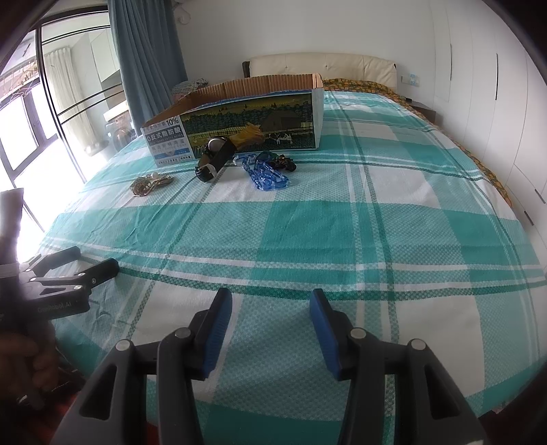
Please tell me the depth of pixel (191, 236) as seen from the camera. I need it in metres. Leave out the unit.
0.182
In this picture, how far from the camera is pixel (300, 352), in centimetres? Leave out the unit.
10.4
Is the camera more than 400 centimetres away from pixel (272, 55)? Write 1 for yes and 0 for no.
0
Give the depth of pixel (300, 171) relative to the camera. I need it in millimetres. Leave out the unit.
230
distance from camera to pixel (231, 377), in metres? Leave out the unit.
0.098
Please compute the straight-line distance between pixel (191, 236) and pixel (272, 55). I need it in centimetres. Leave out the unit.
245.9
